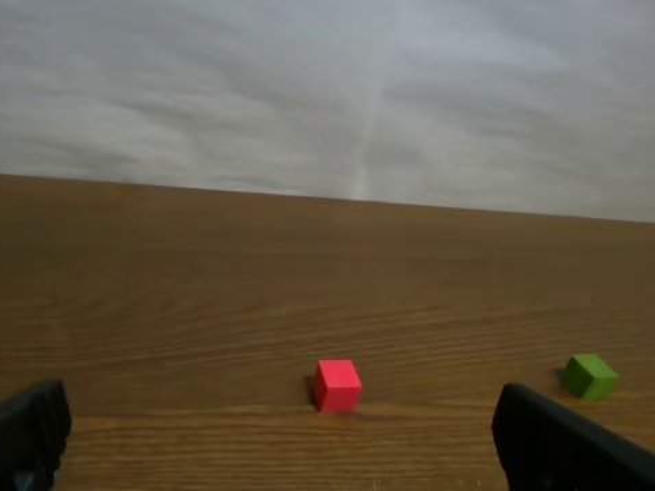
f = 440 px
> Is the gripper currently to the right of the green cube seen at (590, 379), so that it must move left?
No
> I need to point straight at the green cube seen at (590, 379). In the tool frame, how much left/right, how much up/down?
The alignment correction needed for the green cube seen at (590, 379) in the gripper frame is 247 millimeters right and 187 millimeters down.
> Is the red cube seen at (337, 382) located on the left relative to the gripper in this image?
No
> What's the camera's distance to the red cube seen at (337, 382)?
The camera sees the red cube seen at (337, 382) at a depth of 313 millimeters.
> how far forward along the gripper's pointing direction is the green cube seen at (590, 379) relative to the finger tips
The forward distance from the fingertips along the tool axis to the green cube seen at (590, 379) is 221 millimeters.
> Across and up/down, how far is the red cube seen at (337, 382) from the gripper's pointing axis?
To line the gripper up with the red cube seen at (337, 382) in its own frame, it should move 33 millimeters right and 151 millimeters down.
